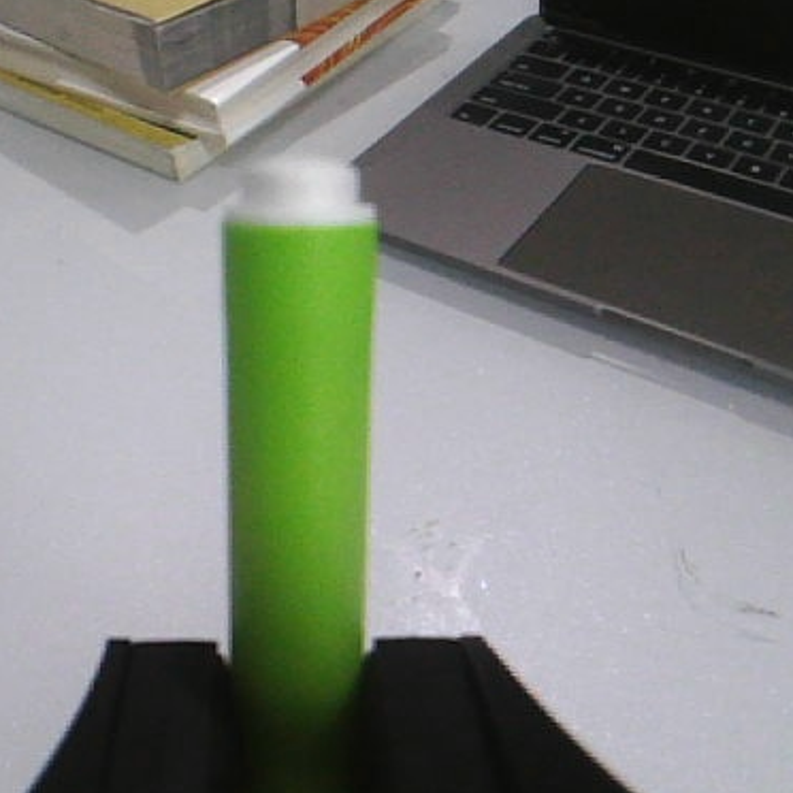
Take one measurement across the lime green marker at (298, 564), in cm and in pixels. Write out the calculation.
True span ≈ 1.3 cm
Opposite edges: (231, 564), (363, 564)
Span in the image = 363 - 231 = 132 px
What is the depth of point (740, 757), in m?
0.260
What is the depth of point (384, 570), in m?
0.303
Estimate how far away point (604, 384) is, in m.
0.356
